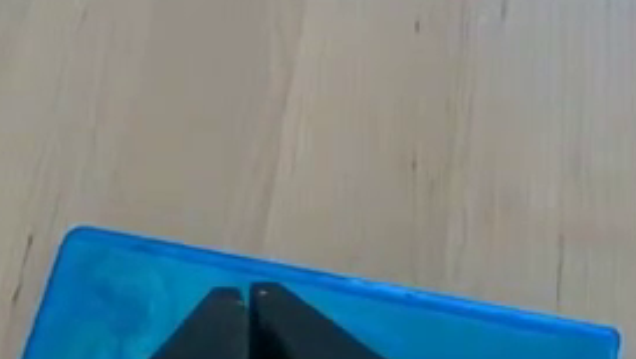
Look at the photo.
is point (236,143) more distant from the lens than point (429,322) yes
Estimate the distance that separates point (343,24) and point (357,294). Reply in plain English. That's roughly 9.1 centimetres.
If I drew a straight line from point (429,322) to point (129,252), how long would it be? Reply in plain English. Somewhere around 7.7 centimetres.
From where this photo was taken, how far away is point (343,24)? Reply in plain English. 24.1 centimetres, roughly.
Say the depth of point (129,252). Reply in plain English. I'd say 19.6 centimetres.
What's the z-distance of point (357,294) from the camera? Reply in plain English. Close to 19.0 centimetres.
Point (161,22): less than 10 centimetres from camera? no
